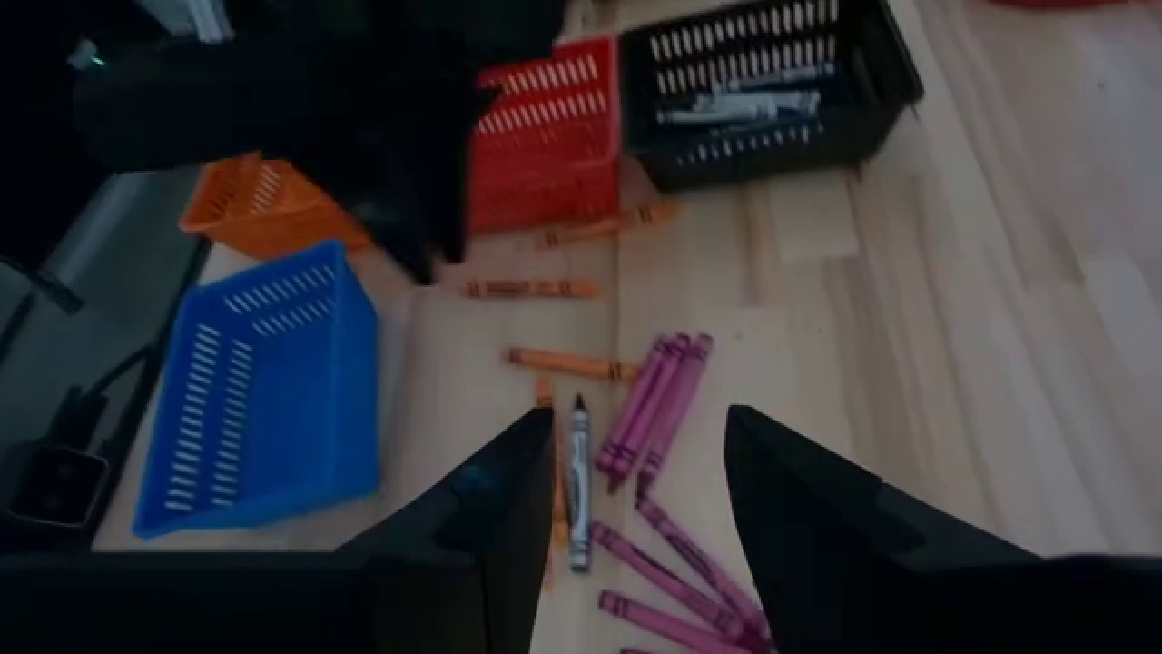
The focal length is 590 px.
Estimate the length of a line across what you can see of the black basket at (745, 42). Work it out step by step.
Physical span ≈ 15.5 cm
Edges: (624, 109), (913, 67)
Apparent span = √((913 − 624)² + (109 − 67)²) = 292 px
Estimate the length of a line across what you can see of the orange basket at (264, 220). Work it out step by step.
Physical span ≈ 13.2 cm
Edges: (199, 183), (368, 246)
Apparent span = √((368 − 199)² + (246 − 183)²) = 180 px
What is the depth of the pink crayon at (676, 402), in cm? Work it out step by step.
Physical span ≈ 8.9 cm
Edges: (638, 492), (706, 335)
Apparent span = √((706 − 638)² + (492 − 335)²) = 171 px
Depth = focal length × physical span / apparent span = 590 × 8.9 / 171 = 30.7 cm
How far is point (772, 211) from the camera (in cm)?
34.7
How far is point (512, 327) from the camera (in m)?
0.355
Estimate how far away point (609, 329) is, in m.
0.337
